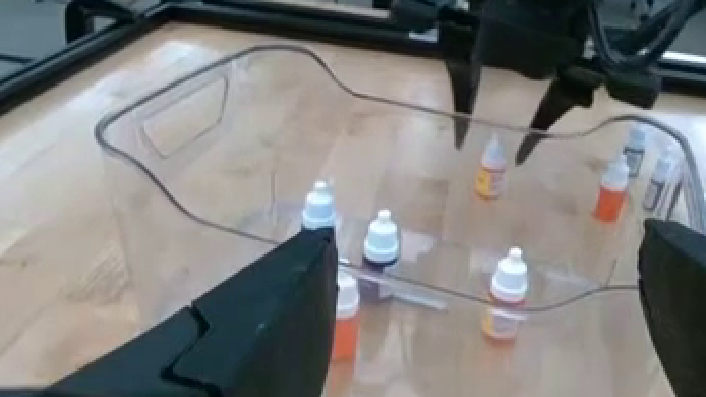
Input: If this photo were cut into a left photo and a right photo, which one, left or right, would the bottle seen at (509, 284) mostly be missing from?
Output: left
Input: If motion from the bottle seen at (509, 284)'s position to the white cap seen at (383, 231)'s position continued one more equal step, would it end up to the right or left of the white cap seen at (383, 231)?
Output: left
